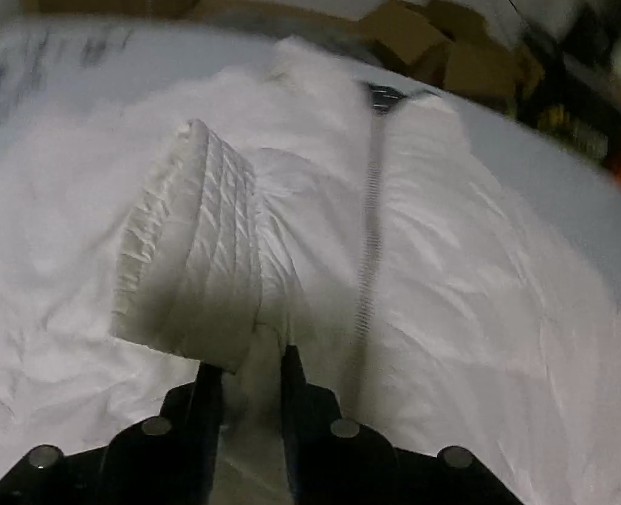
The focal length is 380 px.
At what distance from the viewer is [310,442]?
73 millimetres

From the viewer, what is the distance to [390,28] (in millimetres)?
993

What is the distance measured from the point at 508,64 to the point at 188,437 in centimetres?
139.8

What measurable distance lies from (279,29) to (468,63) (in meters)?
0.592

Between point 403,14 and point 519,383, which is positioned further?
point 403,14

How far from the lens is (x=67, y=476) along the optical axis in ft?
0.175

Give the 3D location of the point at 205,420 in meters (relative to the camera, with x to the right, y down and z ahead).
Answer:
(-0.023, 0.039, 0.078)

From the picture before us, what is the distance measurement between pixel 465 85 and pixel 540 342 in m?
1.070

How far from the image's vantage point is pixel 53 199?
197 millimetres

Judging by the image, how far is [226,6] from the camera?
42.75 inches

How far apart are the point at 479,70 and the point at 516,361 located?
3.676 ft

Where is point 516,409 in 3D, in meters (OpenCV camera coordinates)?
(0.128, 0.090, 0.188)

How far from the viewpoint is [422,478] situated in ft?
0.221

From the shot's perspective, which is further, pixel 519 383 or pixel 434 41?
pixel 434 41

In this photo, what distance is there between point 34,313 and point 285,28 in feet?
3.787

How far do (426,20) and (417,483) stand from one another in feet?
3.648

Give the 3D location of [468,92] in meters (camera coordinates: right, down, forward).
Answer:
(0.531, -0.511, 1.072)

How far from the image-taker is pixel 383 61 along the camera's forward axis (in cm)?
103.7

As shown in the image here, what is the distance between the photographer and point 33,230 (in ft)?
0.601

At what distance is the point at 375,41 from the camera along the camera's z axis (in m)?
1.107
